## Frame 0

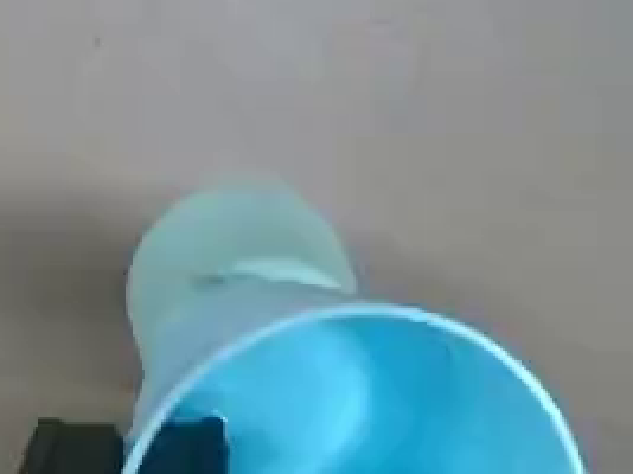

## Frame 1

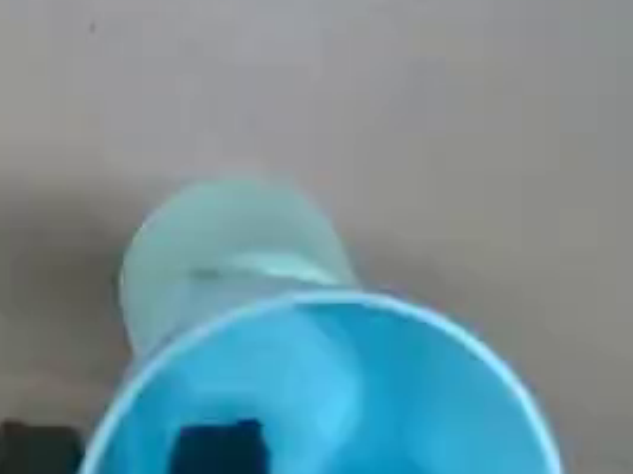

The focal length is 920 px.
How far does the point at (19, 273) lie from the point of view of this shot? 290mm
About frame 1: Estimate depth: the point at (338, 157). 300mm
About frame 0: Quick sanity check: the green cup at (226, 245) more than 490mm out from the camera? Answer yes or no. No
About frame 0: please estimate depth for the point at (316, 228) 303mm
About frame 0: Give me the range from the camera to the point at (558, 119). 315mm
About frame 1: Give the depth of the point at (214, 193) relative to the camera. 292mm
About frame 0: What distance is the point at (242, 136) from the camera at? 300mm
